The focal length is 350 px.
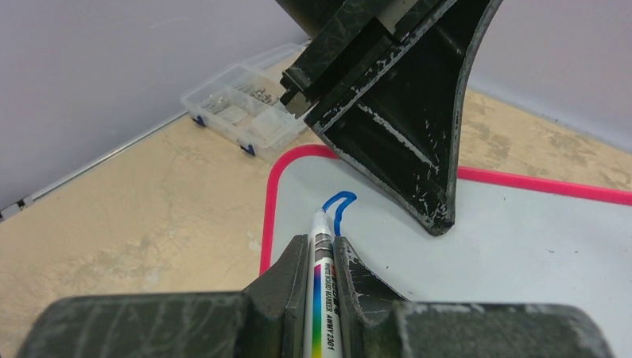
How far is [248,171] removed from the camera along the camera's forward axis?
1.619 ft

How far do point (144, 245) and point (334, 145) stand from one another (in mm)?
365

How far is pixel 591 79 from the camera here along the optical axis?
18.72 inches

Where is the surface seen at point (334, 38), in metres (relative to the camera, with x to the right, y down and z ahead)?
(0.006, -0.047, 0.117)

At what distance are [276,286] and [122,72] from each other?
0.580m

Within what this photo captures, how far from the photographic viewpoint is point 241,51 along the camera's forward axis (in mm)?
686

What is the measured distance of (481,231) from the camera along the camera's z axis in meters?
0.160

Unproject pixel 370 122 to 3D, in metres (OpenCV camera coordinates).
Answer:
(0.023, -0.024, 0.145)

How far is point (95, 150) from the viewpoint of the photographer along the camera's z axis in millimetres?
575

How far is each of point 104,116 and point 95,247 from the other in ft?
0.780

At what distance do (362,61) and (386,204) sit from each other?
73 millimetres

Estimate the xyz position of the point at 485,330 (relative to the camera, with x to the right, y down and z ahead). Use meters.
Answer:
(0.016, 0.014, 0.031)

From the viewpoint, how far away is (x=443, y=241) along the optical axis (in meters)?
0.165

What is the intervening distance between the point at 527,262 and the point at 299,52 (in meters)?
0.626

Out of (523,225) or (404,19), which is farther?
(523,225)

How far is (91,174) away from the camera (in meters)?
0.516

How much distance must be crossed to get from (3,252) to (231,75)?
0.407 m

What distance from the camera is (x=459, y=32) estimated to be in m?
0.120

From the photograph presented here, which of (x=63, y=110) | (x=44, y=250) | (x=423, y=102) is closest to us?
(x=423, y=102)

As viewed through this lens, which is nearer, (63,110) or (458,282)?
(458,282)

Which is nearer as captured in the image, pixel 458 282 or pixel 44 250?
pixel 458 282

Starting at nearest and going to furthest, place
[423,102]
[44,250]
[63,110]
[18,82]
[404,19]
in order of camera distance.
[404,19] → [423,102] → [44,250] → [18,82] → [63,110]

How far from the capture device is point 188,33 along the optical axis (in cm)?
59.2
